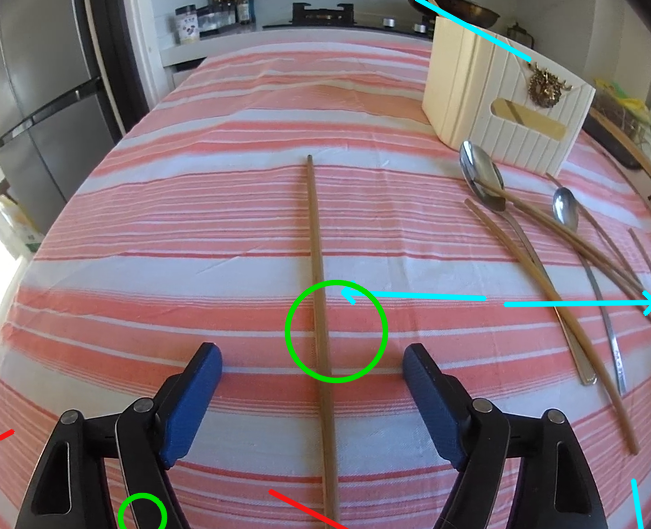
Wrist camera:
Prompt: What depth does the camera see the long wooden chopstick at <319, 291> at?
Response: 5.4 in

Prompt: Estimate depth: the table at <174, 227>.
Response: 6.4 in

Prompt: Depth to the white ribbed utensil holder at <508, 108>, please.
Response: 7.3 in

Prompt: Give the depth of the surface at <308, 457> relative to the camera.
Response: 3.6 in

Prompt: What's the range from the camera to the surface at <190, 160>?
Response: 8.3 in

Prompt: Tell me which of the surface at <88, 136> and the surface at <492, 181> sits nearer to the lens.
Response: the surface at <492, 181>

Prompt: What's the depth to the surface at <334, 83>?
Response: 13.0 in

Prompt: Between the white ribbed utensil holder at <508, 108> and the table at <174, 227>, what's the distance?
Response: 11.4 in

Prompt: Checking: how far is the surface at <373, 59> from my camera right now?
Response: 17.5 in

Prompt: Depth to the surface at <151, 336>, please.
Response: 4.6 in

